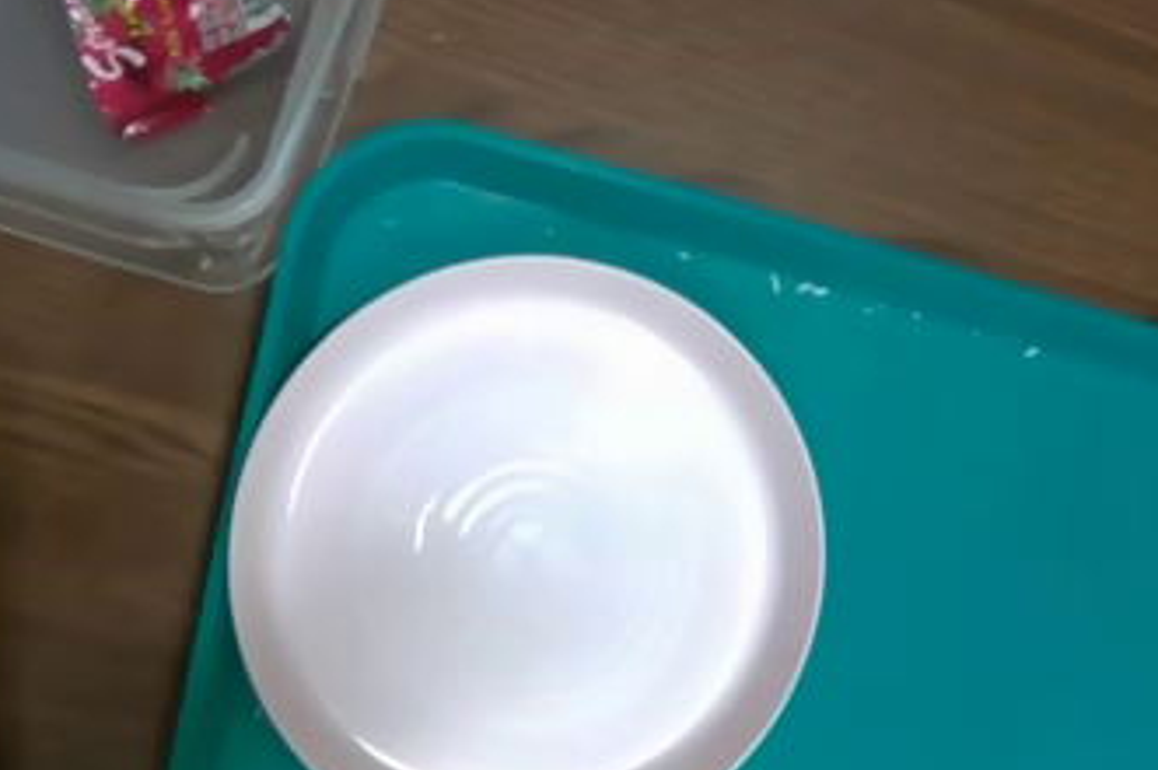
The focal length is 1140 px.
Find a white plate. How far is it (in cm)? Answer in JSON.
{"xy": [526, 547], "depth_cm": 36.6}
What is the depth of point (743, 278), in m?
0.384
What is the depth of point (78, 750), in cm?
34.4
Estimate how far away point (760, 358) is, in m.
0.386
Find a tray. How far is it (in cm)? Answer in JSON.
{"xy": [1047, 740], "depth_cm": 42.1}
